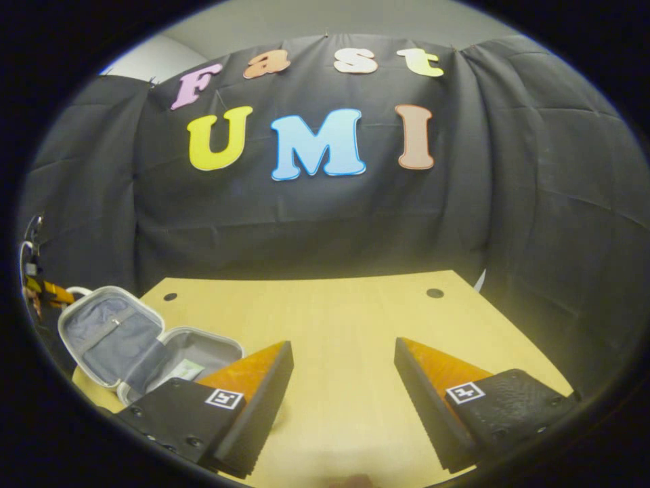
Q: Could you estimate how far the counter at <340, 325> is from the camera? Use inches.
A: approx. 18.8 in
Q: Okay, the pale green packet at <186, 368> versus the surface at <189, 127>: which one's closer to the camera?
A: the pale green packet at <186, 368>
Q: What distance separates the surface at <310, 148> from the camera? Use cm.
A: approx. 69.3 cm
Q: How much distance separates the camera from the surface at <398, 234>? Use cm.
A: approx. 75.5 cm
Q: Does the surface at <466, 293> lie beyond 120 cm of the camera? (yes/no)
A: no
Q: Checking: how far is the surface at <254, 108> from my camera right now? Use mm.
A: approx. 657 mm
